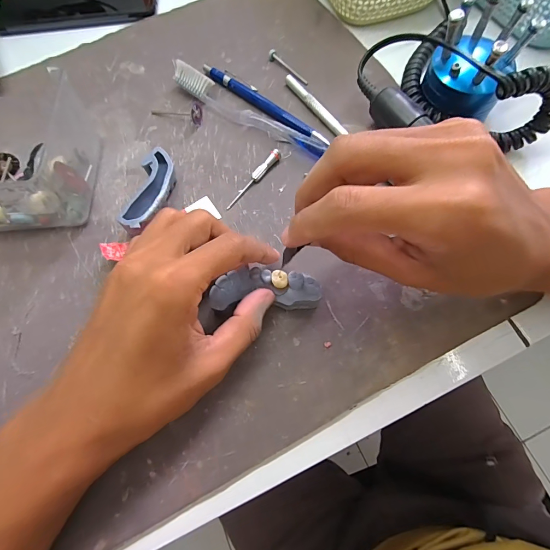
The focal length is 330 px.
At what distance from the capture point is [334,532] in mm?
411

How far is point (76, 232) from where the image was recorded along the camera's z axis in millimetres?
246

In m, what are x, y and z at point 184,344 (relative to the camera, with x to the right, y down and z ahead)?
(-0.045, 0.035, 0.164)

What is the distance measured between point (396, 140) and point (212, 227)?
10.8 cm

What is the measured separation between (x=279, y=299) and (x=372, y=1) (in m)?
0.28

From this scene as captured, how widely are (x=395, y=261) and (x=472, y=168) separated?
0.174 feet

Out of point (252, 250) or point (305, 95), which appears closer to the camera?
point (252, 250)

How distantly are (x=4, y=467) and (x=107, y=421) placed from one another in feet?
0.16

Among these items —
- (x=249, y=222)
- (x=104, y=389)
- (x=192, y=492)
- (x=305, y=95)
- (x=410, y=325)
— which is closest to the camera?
(x=104, y=389)

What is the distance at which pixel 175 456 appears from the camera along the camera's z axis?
0.19 meters

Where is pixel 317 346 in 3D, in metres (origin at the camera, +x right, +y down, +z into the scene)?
(0.028, 0.046, 0.212)

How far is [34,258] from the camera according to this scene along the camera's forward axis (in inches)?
9.38

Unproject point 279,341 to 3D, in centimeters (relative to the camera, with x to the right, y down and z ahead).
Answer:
(0.3, 4.3, 21.4)

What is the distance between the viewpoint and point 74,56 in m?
0.31

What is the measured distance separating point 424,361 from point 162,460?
0.553ft

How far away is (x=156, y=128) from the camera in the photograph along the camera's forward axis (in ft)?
0.91

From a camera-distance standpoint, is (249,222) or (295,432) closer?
(295,432)

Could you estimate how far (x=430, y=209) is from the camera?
124 mm

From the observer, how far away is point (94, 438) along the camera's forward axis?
0.496 ft

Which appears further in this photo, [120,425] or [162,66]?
[162,66]

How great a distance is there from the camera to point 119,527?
0.596ft

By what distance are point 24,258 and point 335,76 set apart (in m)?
0.29

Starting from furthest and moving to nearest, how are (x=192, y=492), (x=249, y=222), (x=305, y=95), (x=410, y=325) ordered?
(x=305, y=95), (x=249, y=222), (x=410, y=325), (x=192, y=492)
